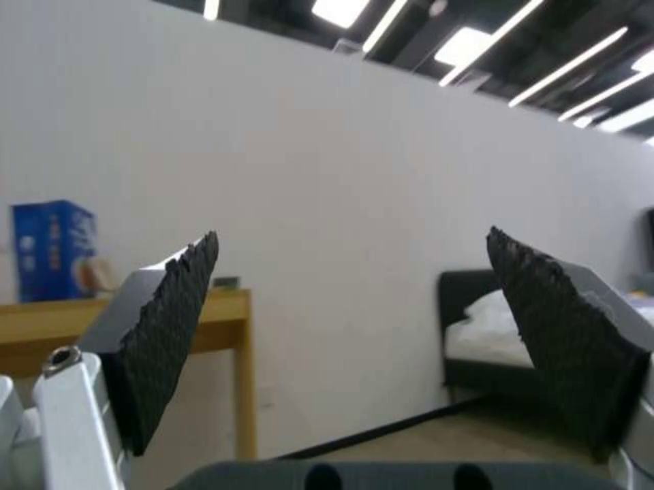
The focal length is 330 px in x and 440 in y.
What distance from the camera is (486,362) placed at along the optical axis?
2220 millimetres

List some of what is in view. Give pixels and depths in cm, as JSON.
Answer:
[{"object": "wall", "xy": [341, 171], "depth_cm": 234.9}, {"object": "desk", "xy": [218, 313], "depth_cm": 153.2}]

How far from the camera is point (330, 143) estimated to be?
233.2 cm

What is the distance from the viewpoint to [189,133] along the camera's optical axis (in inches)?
75.99

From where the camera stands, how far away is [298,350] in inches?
81.62

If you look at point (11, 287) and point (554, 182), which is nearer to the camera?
point (11, 287)

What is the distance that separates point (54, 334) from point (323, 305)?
4.501 ft

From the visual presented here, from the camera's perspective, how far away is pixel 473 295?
264.8 centimetres

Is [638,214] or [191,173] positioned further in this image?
[638,214]

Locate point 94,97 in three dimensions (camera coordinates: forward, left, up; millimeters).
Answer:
(1735, 1234, 591)

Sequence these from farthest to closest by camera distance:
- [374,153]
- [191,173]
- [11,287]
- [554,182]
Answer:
[554,182] > [374,153] > [191,173] > [11,287]

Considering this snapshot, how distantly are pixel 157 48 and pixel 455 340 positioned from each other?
242.9cm

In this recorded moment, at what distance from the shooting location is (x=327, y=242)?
7.351ft

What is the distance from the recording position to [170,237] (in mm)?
1835

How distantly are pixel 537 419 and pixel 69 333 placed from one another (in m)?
2.57

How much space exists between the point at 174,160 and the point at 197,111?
0.27 m

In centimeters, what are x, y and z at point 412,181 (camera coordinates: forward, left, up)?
(260.6, -65.6, 38.6)

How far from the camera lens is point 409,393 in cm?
236.0
